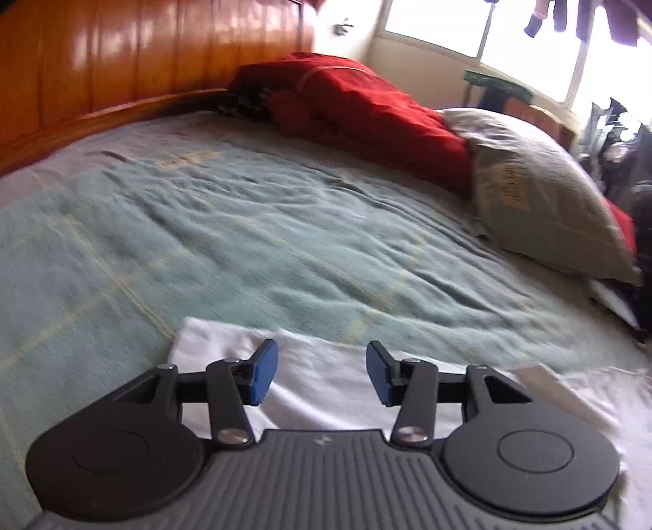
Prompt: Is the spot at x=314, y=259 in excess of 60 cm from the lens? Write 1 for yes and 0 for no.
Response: 0

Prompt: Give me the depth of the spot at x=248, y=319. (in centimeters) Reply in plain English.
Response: The spot at x=248, y=319 sits 21.1 cm from the camera.

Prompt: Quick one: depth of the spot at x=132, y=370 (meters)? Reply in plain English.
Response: In camera coordinates, the spot at x=132, y=370 has a depth of 0.155 m.

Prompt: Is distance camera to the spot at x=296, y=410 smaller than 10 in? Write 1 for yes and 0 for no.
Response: 1

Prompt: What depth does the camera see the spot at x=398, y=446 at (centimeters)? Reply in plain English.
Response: Measured from the camera, the spot at x=398, y=446 is 5.8 cm away.

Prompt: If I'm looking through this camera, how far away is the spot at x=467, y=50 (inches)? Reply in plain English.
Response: From the viewpoint of this photo, the spot at x=467, y=50 is 63.4 in away.

